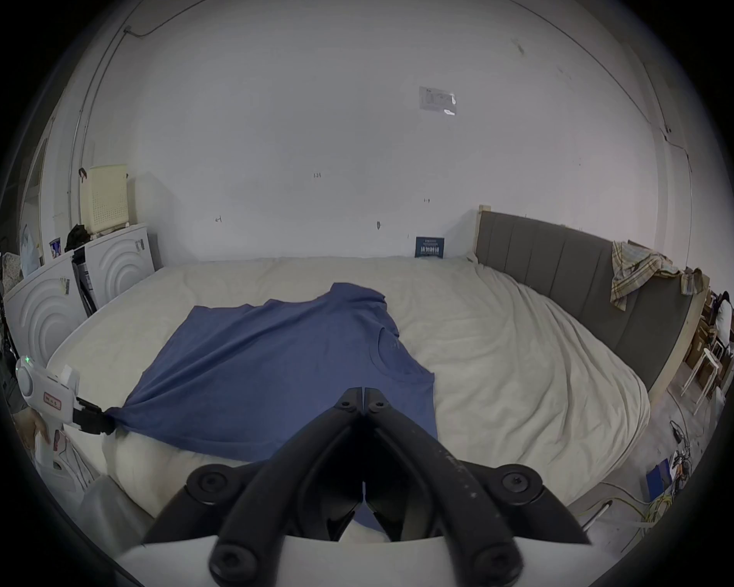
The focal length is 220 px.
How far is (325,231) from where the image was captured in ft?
3.883

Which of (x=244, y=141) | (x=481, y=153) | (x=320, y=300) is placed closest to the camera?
(x=320, y=300)

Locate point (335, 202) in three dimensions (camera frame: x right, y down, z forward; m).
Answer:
(-0.170, -0.494, 1.126)

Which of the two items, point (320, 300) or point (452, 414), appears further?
point (320, 300)

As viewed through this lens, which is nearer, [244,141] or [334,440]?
[334,440]

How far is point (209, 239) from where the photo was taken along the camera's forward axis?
1.143 metres

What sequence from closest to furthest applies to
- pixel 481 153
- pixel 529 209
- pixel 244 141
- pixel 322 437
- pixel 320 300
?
pixel 322 437 → pixel 320 300 → pixel 244 141 → pixel 481 153 → pixel 529 209

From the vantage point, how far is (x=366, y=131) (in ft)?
3.199

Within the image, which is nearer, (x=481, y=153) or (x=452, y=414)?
(x=452, y=414)

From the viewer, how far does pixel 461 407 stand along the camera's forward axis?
1.037 ft

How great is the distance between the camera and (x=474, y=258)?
3.734ft

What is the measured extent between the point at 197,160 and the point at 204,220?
15.90 inches

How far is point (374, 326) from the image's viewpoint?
0.533m

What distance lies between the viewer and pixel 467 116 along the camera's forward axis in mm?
929

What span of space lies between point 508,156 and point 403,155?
70.7cm

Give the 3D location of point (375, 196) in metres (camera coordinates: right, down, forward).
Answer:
(0.047, -0.530, 1.123)

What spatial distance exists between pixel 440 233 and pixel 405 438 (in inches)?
50.84

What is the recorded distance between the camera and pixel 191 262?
1.190 metres

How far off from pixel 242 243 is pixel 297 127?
746 mm

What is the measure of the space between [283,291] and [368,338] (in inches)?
15.19

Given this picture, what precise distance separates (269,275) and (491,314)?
33.53 inches

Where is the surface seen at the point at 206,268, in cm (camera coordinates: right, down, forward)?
(-86.0, -13.6, 97.3)

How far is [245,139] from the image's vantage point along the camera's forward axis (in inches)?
36.61
